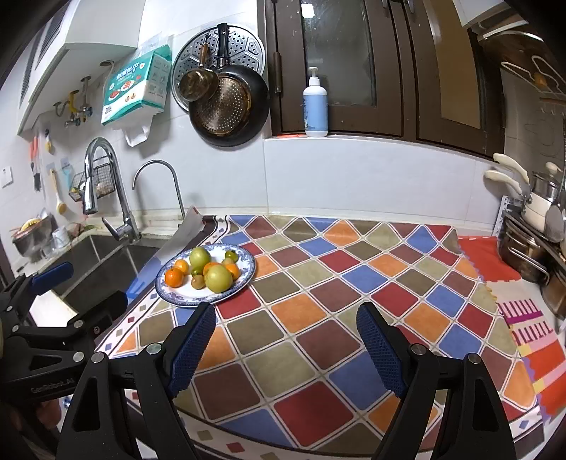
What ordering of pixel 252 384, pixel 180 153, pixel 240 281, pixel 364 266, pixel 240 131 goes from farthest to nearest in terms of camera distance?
pixel 180 153 → pixel 240 131 → pixel 364 266 → pixel 240 281 → pixel 252 384

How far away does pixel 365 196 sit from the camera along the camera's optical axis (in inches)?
20.77

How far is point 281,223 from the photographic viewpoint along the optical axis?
57.9cm

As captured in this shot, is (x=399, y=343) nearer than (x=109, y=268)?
Yes

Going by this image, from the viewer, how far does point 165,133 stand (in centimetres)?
53.8

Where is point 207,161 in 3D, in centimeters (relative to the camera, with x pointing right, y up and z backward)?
(-22.3, 23.3, -56.4)

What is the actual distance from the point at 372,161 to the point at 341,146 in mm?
84

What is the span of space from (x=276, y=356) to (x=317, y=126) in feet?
1.620

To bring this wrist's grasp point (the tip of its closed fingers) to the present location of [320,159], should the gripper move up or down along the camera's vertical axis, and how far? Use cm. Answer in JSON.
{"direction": "up", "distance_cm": 24.4}

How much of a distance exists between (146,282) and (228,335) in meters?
0.294

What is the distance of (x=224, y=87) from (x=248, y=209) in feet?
1.139

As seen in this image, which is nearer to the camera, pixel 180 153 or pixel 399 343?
pixel 399 343

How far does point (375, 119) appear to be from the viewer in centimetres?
48.2

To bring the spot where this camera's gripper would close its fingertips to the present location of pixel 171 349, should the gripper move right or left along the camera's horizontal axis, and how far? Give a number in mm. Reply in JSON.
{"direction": "left", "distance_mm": 47}

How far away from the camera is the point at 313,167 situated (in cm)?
52.1

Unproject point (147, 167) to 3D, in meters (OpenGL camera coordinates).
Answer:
(-0.476, 0.261, -0.608)

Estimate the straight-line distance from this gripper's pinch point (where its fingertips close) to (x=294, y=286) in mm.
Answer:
270

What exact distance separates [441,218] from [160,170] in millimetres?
879

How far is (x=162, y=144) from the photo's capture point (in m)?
0.557

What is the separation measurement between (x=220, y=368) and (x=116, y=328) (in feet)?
0.746

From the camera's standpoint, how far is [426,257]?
44.1cm

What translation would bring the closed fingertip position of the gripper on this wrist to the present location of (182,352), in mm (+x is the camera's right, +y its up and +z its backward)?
(-42, -7, 57)

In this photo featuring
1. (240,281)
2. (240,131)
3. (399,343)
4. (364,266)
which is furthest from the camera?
(240,131)

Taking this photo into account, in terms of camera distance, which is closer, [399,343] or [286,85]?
[399,343]

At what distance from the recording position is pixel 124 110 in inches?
15.35

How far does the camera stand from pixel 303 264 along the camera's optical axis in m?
0.456

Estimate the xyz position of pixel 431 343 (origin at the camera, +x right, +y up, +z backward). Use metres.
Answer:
(0.218, -0.149, -0.248)
